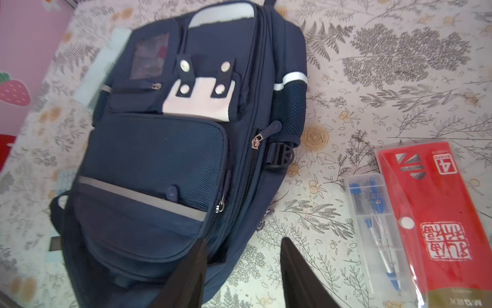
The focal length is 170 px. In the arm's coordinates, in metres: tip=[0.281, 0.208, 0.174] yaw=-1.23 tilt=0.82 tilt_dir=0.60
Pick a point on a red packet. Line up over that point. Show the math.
Red packet: at (436, 218)
Where the gripper would land: (271, 225)
Error right in the picture ≈ 0.187 m
Error up in the picture ≈ 0.009 m
Picture right, in the arm's axes = (cos(yaw), sin(yaw)) = (cos(-1.23), sin(-1.23)) = (0.334, -0.942)
Picture up, in the arm's axes = (-sin(yaw), cos(yaw)) = (0.942, 0.334)
Move = error right * picture right + error up * picture up = 0.187 * (0.334, -0.942) + 0.009 * (0.942, 0.334) = (0.071, -0.173) m
Goal = tip + move = (0.281, 0.208) + (0.071, -0.173) = (0.352, 0.035) m
Length of the move = sqrt(0.071^2 + (-0.173)^2) = 0.187 m
Lined up already (within 0.02 m)? 0.187 >= 0.02, so no
